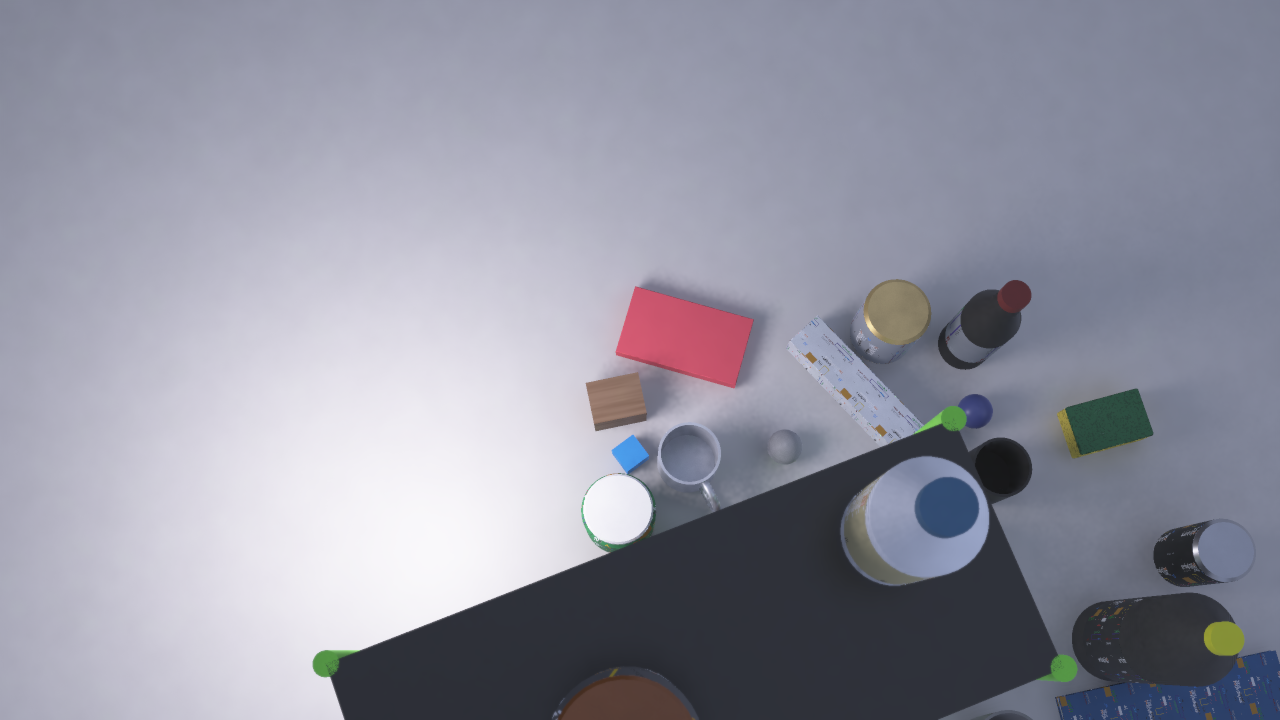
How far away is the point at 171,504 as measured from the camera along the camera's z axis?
1.57 meters

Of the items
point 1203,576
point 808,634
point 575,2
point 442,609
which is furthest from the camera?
point 575,2

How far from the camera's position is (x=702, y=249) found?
1.63 m

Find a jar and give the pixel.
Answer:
[618, 511]

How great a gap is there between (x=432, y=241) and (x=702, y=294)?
326 mm

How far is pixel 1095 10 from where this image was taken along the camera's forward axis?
5.550 ft

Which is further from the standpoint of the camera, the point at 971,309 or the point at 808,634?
the point at 971,309

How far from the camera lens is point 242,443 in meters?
1.58

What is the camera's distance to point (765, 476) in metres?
1.57

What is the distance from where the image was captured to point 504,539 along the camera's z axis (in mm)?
1558

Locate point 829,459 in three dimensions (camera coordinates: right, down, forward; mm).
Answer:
(217, 114, 1577)

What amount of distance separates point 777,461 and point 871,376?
143mm

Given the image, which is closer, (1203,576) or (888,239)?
(1203,576)

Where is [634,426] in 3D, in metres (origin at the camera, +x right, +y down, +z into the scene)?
(-0.006, 0.077, 1.585)

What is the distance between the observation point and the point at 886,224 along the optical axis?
1635mm

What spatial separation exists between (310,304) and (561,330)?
297 millimetres

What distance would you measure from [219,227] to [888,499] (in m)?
1.13

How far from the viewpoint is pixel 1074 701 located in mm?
1508
